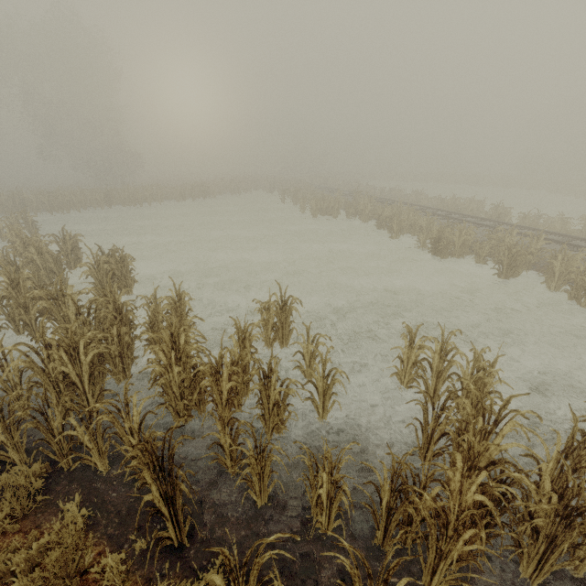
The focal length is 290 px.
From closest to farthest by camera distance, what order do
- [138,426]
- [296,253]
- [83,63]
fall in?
[138,426] < [296,253] < [83,63]

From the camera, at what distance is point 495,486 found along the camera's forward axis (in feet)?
10.2

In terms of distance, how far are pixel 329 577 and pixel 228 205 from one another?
3016 centimetres

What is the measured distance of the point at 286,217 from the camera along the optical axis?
24.6m

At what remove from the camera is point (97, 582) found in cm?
331

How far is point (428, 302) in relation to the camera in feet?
33.7

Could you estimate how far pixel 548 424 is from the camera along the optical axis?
543 cm

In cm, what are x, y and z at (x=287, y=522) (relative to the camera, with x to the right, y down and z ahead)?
(-8, 304, 389)

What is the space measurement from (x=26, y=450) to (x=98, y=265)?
588 centimetres

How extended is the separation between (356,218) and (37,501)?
23365 mm

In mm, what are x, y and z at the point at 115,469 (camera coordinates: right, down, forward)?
(-2747, 2733, 4543)

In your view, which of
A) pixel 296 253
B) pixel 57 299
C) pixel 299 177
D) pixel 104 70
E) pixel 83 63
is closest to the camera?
pixel 57 299

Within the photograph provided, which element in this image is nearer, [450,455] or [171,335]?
[450,455]

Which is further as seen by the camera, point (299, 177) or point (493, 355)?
point (299, 177)

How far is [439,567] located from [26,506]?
17.0ft

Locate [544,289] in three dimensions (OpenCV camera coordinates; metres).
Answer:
(9.74, -0.12, 11.35)

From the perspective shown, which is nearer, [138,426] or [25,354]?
[138,426]

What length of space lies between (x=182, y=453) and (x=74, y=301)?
3611 mm

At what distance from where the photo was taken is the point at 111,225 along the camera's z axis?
832 inches
